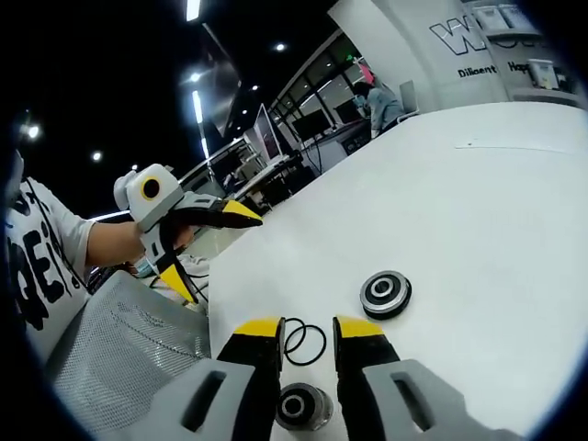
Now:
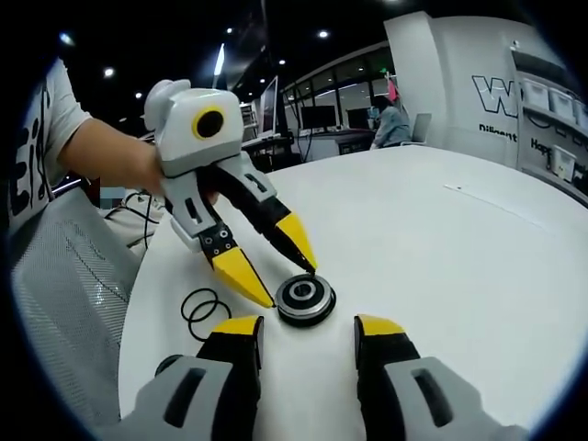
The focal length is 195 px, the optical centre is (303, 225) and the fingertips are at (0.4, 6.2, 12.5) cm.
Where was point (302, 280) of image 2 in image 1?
[380, 278]
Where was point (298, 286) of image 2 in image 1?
[377, 284]
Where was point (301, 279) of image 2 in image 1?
[379, 277]
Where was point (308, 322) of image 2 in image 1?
[392, 313]
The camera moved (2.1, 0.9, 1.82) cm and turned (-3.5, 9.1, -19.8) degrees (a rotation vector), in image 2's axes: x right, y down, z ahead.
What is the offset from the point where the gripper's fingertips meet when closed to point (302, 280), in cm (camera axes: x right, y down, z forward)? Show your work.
Match in image 1: (380, 278)
Lens distortion: too large to triangulate
Depth ~ 14.6 cm
Right of the camera ~ 0.0 cm
Down from the camera ~ 4.3 cm
Offset = (right, down, depth) - fingertips = (0.0, 4.3, 14.6) - (0.4, 6.2, 12.5) = (-0.4, -1.9, 2.1) cm
Between the fingers? no
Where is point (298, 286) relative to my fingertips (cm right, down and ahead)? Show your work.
Match in image 1: (377, 284)
Lens distortion: too large to triangulate
Depth ~ 14.1 cm
Right of the camera ~ -0.4 cm
Down from the camera ~ 4.6 cm
Offset = (right, down, depth) - fingertips = (-0.4, 4.6, 14.1) - (0.4, 6.2, 12.5) = (-0.8, -1.6, 1.6) cm
Between the fingers? no
